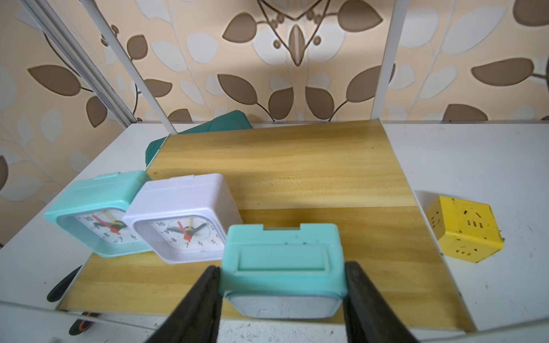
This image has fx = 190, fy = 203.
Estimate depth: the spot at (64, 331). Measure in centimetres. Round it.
29 centimetres.
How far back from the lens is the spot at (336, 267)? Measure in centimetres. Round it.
8 centimetres.
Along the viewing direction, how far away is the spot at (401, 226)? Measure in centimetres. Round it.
15 centimetres.
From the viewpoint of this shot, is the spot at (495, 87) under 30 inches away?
Yes.
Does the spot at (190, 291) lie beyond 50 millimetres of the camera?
Yes.
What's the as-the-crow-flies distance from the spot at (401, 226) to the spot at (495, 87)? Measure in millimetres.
493 millimetres.
